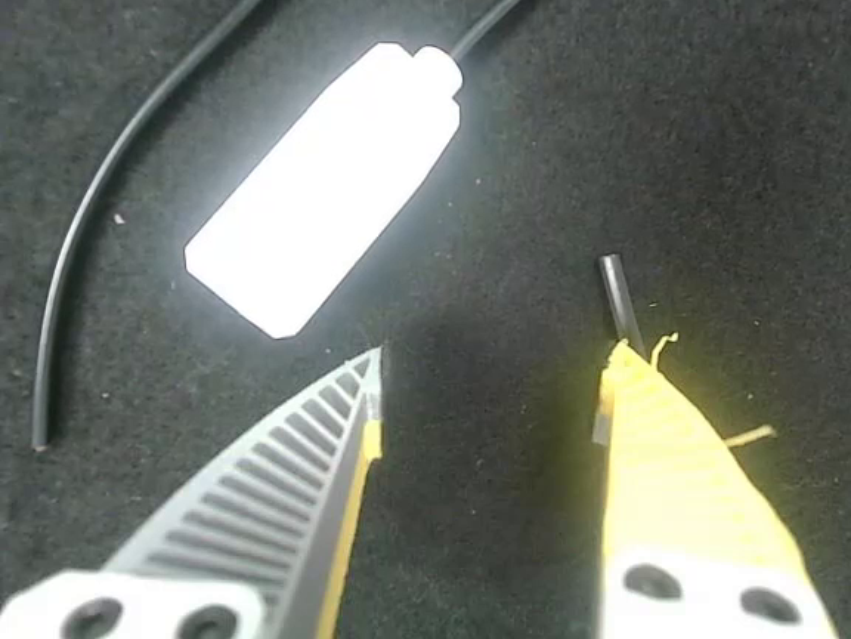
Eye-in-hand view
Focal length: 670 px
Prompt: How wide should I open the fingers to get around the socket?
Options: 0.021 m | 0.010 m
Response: 0.021 m

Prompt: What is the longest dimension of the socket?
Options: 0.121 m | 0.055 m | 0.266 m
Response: 0.055 m

